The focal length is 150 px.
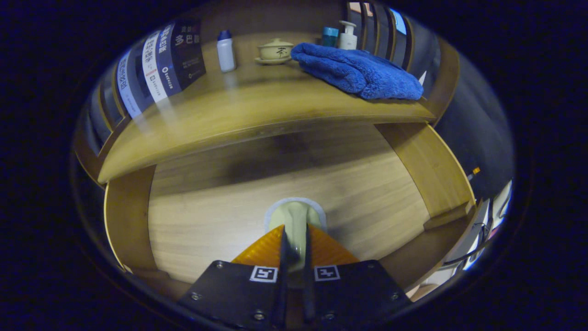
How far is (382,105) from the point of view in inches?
5.55

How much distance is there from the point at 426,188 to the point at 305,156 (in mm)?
236

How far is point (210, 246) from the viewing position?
154 millimetres

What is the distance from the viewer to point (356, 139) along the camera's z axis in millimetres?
273

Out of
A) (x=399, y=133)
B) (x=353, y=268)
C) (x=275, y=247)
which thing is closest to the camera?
(x=353, y=268)

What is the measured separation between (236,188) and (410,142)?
0.31 meters

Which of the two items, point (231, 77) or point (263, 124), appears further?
point (231, 77)

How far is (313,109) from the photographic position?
119 millimetres

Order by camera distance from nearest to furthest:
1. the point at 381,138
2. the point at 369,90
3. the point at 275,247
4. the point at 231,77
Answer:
the point at 275,247 < the point at 369,90 < the point at 231,77 < the point at 381,138

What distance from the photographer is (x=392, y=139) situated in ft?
0.85

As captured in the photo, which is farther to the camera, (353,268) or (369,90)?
(369,90)

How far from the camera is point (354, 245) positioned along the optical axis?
167 mm

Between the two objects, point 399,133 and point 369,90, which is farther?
point 399,133

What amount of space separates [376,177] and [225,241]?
9.98 inches

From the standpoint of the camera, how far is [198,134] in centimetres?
9.8

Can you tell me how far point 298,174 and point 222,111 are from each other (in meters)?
0.14

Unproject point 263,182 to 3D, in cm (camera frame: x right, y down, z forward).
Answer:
(-4.9, 1.8, 21.2)

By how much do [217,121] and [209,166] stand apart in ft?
0.48

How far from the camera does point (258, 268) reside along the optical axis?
2.57 inches

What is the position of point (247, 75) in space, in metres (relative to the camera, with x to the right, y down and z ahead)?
(-0.081, -0.178, 0.185)

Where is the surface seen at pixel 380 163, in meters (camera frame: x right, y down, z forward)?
(0.151, -0.017, 0.244)

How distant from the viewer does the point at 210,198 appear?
19.2 centimetres

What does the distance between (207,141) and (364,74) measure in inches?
6.33
